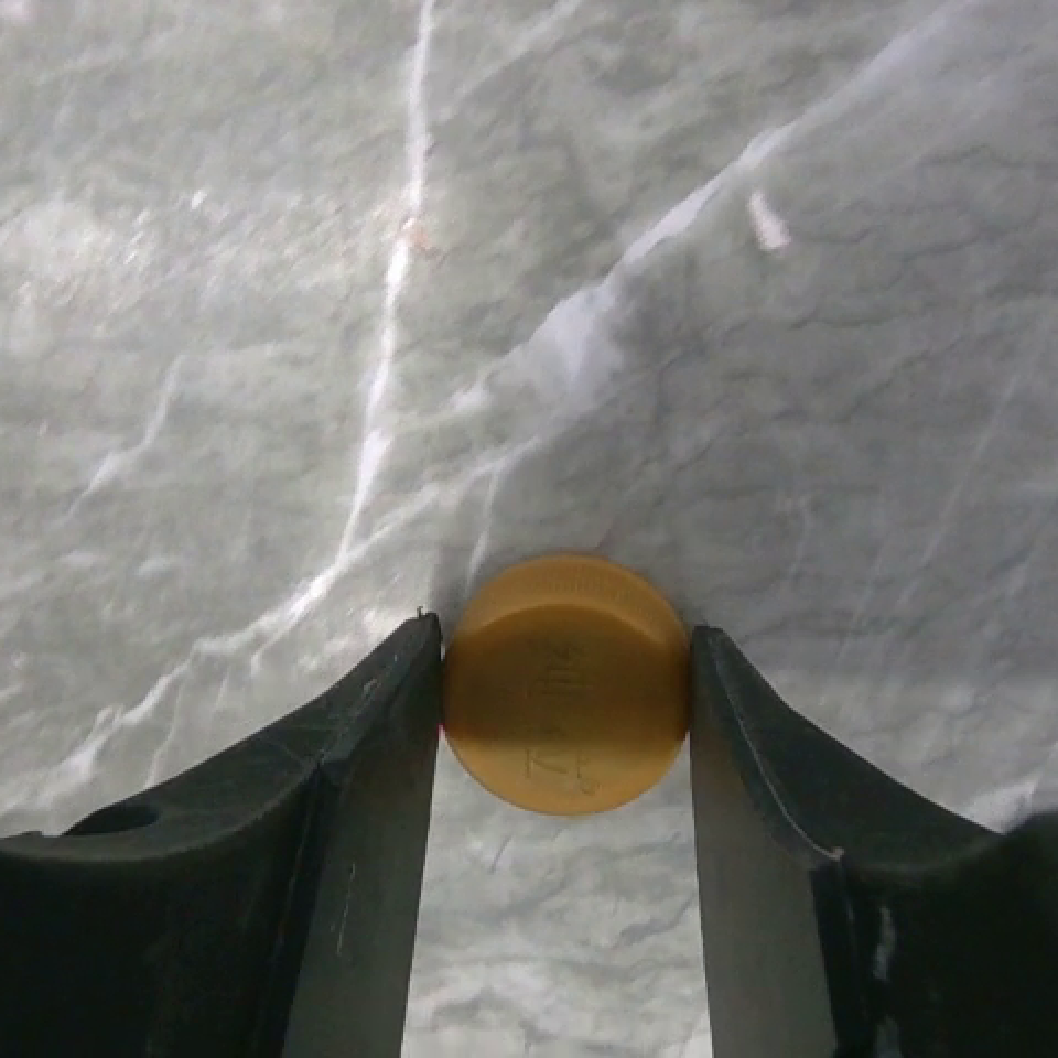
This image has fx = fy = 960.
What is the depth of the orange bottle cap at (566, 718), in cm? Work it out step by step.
Real size ≈ 3.9 cm
Opposite edges: (566, 554), (566, 814)
Size in the image = 814 − 554 = 260 px
Distance = focal length × real size ÷ size in the image = 960 × 3.9 ÷ 260 = 14.4 cm
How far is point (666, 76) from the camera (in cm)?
12.4
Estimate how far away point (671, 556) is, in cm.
14.9
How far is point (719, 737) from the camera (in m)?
0.11
